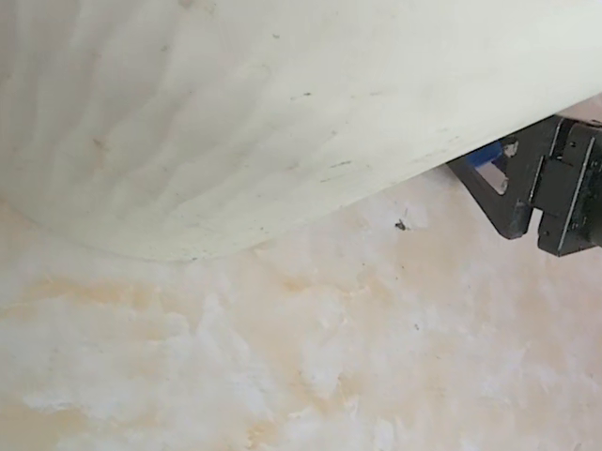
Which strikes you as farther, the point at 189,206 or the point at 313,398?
the point at 313,398

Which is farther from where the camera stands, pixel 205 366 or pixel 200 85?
pixel 205 366

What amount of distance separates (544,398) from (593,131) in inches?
7.71

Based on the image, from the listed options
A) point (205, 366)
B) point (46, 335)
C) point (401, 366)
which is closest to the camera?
point (46, 335)

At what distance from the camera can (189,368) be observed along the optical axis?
30.5cm

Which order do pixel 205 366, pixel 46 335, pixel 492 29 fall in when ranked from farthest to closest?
1. pixel 205 366
2. pixel 46 335
3. pixel 492 29

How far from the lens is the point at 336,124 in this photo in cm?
15.2

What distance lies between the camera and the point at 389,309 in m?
0.367

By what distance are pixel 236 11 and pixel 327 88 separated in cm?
2.5

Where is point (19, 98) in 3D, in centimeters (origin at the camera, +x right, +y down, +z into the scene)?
(-7.9, -3.4, 19.9)

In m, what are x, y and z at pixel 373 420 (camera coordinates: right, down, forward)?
(0.042, 0.100, 0.342)

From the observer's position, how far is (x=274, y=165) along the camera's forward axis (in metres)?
0.179

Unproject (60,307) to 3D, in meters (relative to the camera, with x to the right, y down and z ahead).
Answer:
(-0.097, 0.032, 0.286)

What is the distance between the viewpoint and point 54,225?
28.0 centimetres

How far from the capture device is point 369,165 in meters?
0.178

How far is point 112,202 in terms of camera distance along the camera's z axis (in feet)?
0.768

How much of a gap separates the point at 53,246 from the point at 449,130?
19.8cm

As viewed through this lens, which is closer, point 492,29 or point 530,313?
point 492,29

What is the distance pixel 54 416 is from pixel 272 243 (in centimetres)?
12.5

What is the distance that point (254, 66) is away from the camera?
0.450 feet

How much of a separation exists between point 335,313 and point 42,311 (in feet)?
0.466

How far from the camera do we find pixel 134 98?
166 millimetres

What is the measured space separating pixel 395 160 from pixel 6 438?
0.618ft
